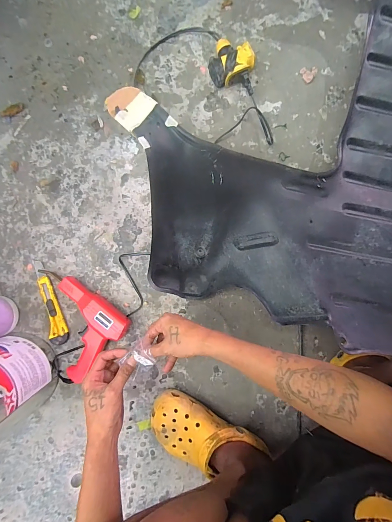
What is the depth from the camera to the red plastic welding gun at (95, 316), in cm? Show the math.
Opposite edges: (38, 270), (118, 341)
Actual size parallel to the image plane ≈ 21.8 cm
Size in pixels = √((118 - 38)² + (341 - 270)²) = 107 px
Focal length ≈ 270 px
Distance from the camera = focal length · actual size / size in pixels = 270 · 21.8 / 107 = 55.0 cm
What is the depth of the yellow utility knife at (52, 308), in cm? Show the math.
Opposite edges: (41, 262), (59, 345)
Actual size parallel to the image plane ≈ 17.8 cm
Size in pixels = √((59 - 41)² + (345 - 262)²) = 85 px
Distance from the camera = focal length · actual size / size in pixels = 270 · 17.8 / 85 = 56.5 cm
